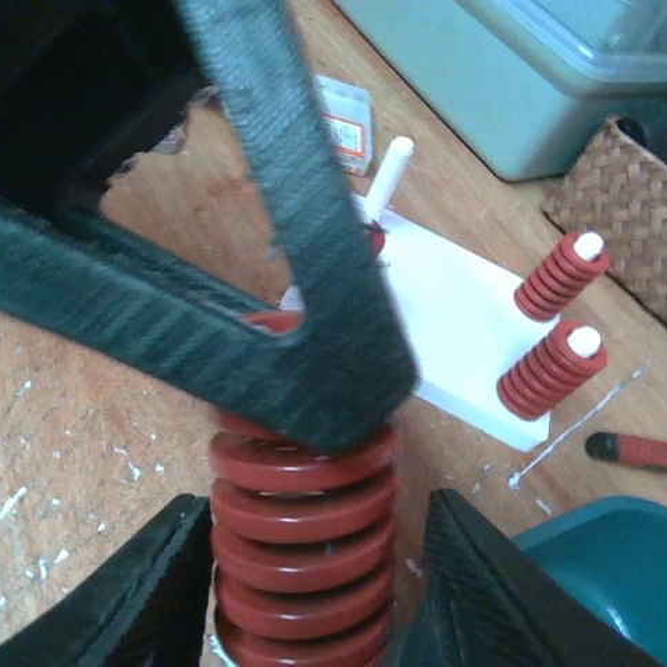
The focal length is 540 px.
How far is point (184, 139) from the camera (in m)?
0.363
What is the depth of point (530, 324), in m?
0.334
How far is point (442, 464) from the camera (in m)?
0.274
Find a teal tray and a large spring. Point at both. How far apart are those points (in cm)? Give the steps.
Teal tray: at (635, 562), depth ~ 22.6 cm
Large spring: at (302, 535), depth ~ 7.1 cm
Offset across the image ~ 15.5 cm
Depth offset = 22.6 - 7.1 = 15.5 cm
Distance = sqrt(offset across the image**2 + depth offset**2) = sqrt(15.5**2 + 15.5**2) = 21.9 cm
